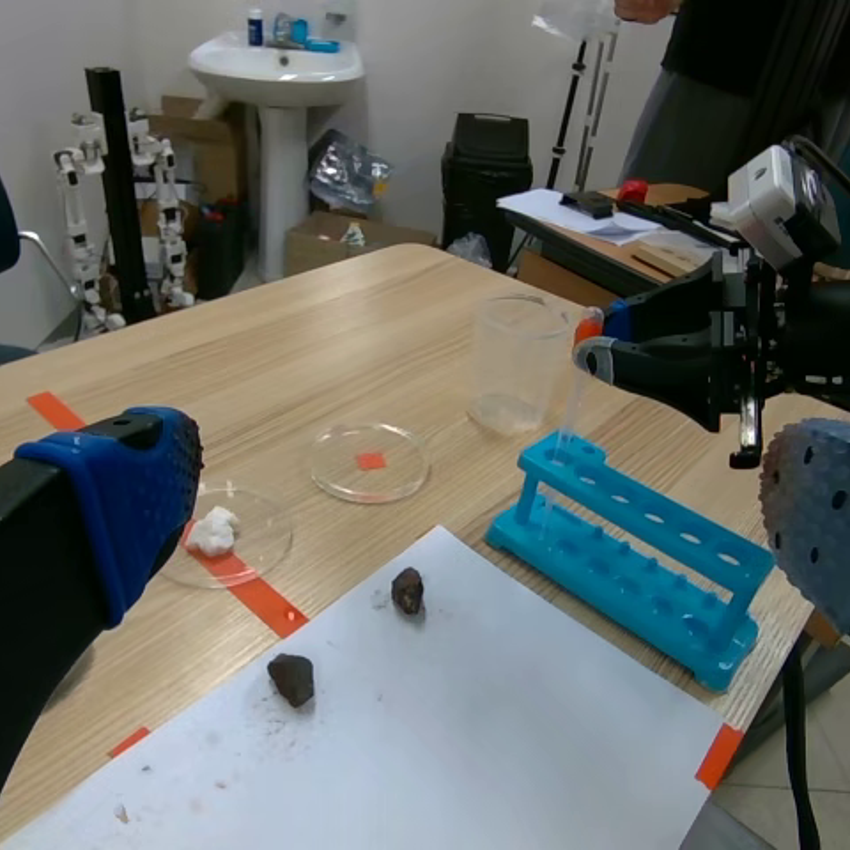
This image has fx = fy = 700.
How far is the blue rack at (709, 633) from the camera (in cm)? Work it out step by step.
Actual size ≈ 15.6 cm
Edges: (523, 489), (756, 631)
Size in pixels = sqrt((756 - 523)^2 + (631 - 489)^2) = 273 px
Distance from the camera = focal length * actual size / size in pixels = 700 * 15.6 / 273 = 40.0 cm
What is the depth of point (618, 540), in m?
0.45
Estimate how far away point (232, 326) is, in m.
0.67
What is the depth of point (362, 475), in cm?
50.6
